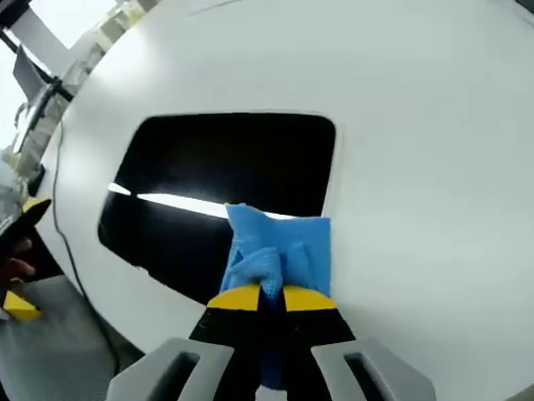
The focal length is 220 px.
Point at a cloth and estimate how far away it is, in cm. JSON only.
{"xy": [273, 254], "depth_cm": 10.8}
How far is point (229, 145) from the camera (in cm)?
18.3
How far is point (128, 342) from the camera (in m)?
0.146
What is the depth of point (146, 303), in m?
0.157
